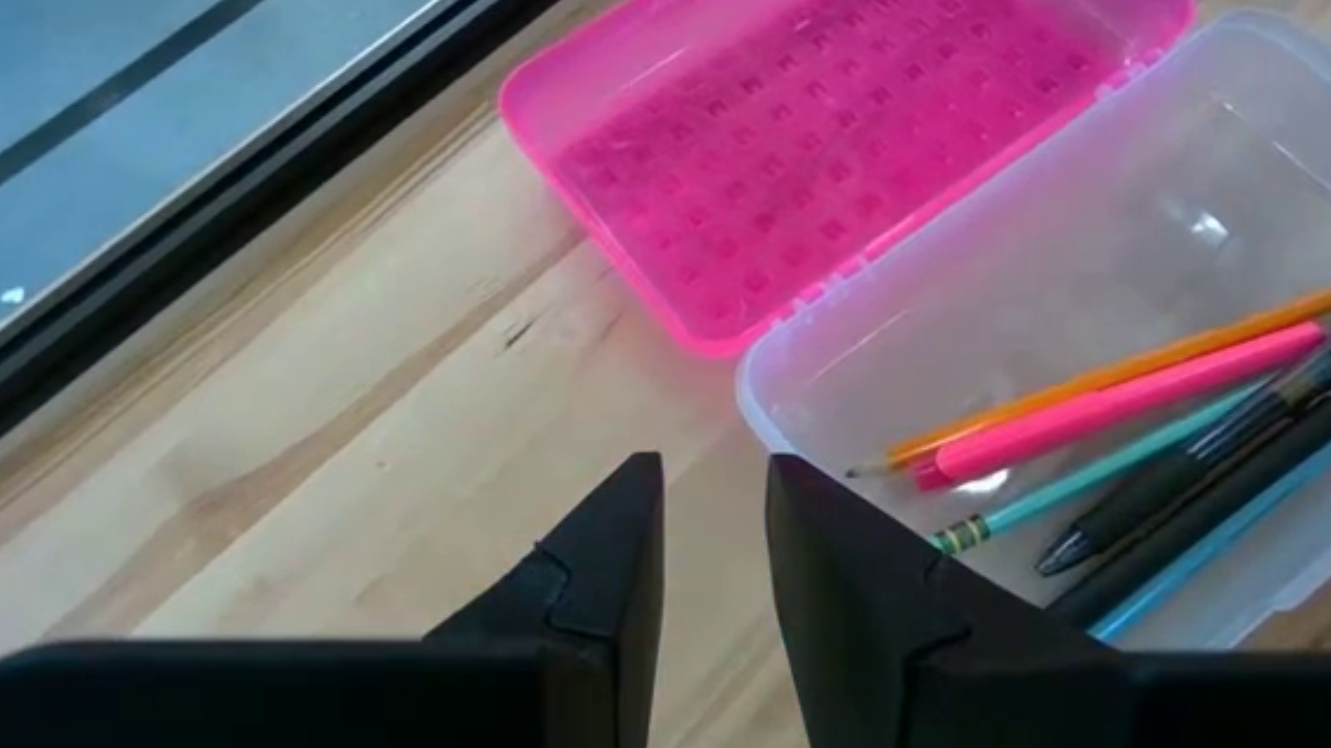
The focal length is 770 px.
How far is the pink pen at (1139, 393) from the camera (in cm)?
23.7
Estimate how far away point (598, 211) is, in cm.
28.1
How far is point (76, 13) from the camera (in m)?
1.596
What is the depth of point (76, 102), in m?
1.498
